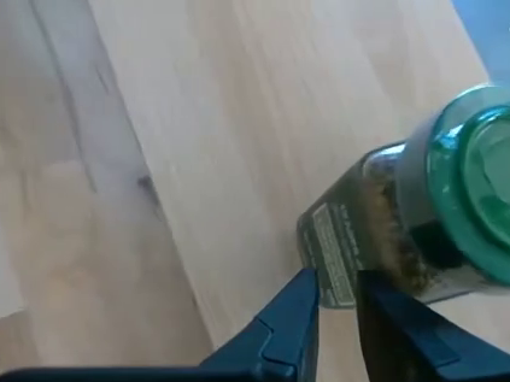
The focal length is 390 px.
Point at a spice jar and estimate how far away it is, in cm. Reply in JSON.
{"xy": [468, 209], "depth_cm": 8.2}
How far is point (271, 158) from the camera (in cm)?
18.1
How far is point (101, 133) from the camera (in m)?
0.209
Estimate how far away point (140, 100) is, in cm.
17.4
